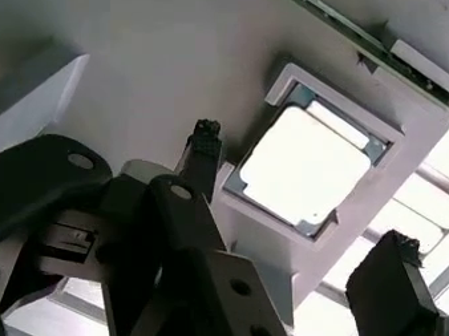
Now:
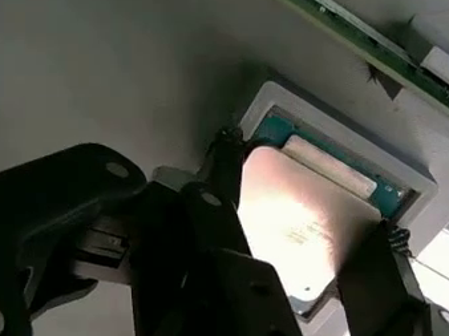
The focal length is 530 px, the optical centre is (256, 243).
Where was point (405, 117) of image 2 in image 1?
[382, 88]
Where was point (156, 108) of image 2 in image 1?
[210, 82]
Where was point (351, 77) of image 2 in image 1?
[345, 60]
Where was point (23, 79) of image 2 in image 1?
[119, 61]
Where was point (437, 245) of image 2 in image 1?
[408, 185]
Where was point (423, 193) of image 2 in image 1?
[395, 142]
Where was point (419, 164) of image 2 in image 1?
[393, 122]
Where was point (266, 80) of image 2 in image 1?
[287, 62]
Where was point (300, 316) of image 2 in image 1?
[308, 237]
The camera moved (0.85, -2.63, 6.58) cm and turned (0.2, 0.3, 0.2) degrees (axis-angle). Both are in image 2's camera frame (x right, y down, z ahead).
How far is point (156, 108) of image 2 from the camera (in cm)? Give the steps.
In image 1: (210, 82)
Lens distortion: small
With the camera's turn undone = (210, 82) rotated by (-0.2, -0.3, -0.2) degrees = (207, 84)
Parallax in x = 207 - 156 = 51 px
Pixels from centre = 207 - 256 = -49 px
Depth = (focal length · move right - pixels from centre · move ahead) / parallax = (530 · 0.85 - (-49) · 6.58) / 51 = (450.5 - (-322.42)) / 51 = 772.92 / 51 = 15.2 cm
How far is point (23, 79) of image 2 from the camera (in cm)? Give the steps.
In image 1: (119, 61)
Lens distortion: small
With the camera's turn undone = (119, 61) rotated by (-0.2, -0.3, -0.2) degrees = (116, 63)
Parallax in x = 116 - 23 = 93 px
Pixels from centre = 116 - 256 = -140 px
Depth = (focal length · move right - pixels from centre · move ahead) / parallax = (530 · 0.85 - (-140) · 6.58) / 93 = (450.5 - (-921.2)) / 93 = 1371.7 / 93 = 14.7 cm
